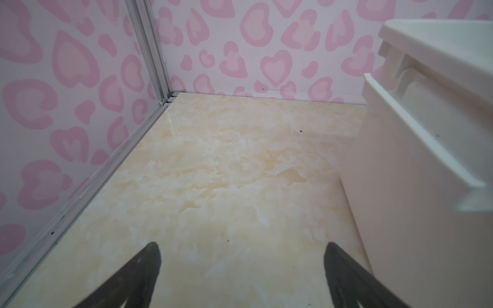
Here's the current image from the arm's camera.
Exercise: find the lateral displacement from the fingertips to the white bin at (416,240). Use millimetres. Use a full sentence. The side offset from the fingertips to the white bin at (416,240) works out to 115 millimetres to the right.
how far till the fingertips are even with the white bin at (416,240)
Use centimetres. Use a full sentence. The forward distance from the fingertips along the approach axis to the white bin at (416,240) is 1.3 centimetres.
